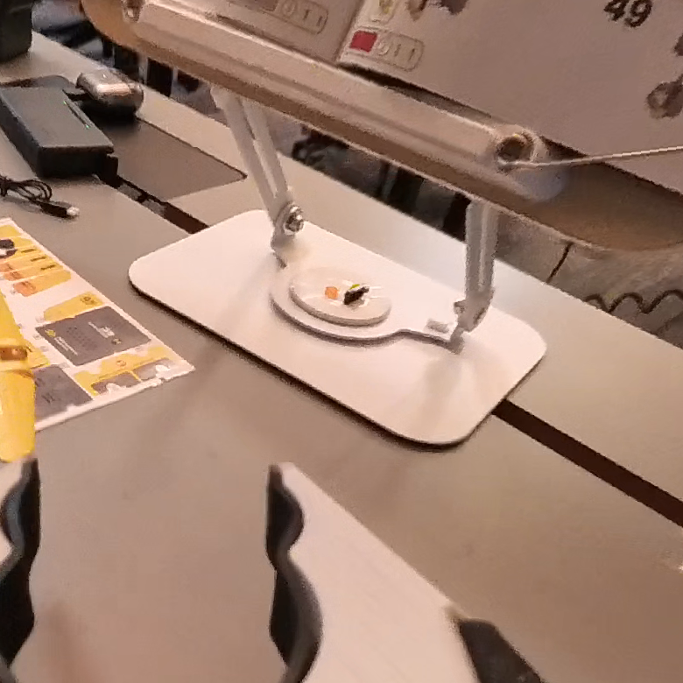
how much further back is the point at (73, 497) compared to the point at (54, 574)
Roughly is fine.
4 centimetres

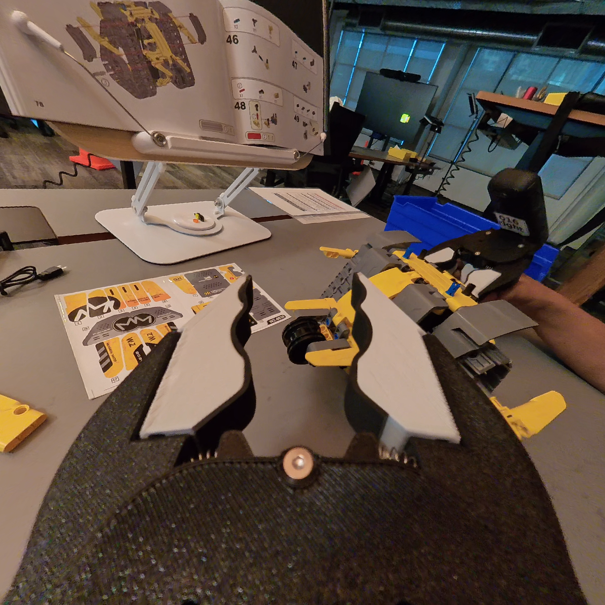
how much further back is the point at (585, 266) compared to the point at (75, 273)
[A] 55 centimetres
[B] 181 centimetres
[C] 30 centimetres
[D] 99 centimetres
B

